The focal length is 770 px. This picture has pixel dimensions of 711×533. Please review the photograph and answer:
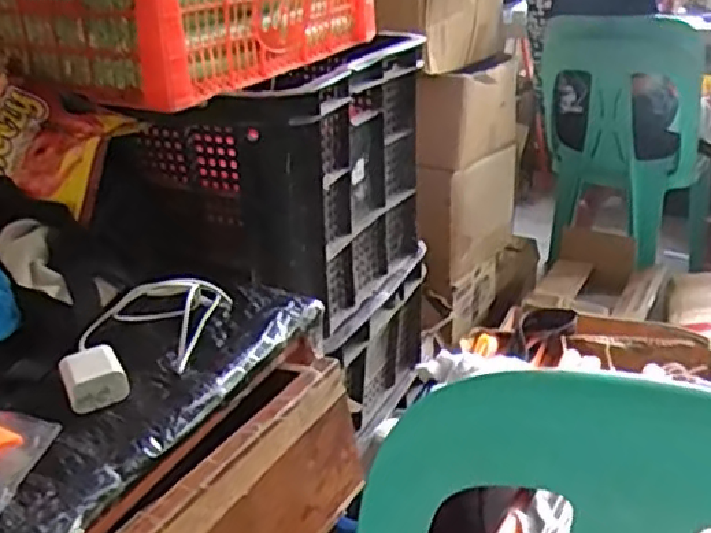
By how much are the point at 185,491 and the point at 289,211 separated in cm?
33.3

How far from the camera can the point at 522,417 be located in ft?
1.93

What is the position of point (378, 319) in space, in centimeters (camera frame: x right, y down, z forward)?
(2.8, 6.5, 94.9)

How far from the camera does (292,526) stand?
0.62m

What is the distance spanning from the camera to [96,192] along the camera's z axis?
30.16 inches

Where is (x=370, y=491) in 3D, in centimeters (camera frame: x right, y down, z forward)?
(1.1, 17.1, 59.5)

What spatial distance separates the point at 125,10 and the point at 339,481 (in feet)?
1.59

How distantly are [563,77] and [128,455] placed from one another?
1.74 metres

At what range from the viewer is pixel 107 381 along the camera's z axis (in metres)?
0.57

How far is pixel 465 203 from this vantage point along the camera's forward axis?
1602 mm

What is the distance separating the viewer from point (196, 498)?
0.53m

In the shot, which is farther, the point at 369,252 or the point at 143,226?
the point at 369,252

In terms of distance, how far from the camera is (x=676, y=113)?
195.6 cm

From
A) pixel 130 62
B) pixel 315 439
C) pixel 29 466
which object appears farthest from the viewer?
pixel 130 62

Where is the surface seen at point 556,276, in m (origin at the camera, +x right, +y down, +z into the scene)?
(0.521, 0.024, 2.021)

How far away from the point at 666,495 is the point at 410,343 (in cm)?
54.8

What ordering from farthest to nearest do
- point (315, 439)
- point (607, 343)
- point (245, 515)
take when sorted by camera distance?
point (607, 343)
point (315, 439)
point (245, 515)

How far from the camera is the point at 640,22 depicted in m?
1.89

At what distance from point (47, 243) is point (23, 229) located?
0.088ft

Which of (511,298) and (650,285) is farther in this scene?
(511,298)

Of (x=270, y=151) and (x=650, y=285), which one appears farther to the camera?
(x=650, y=285)

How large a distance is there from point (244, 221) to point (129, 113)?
16.3 cm

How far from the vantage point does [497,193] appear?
1729 mm
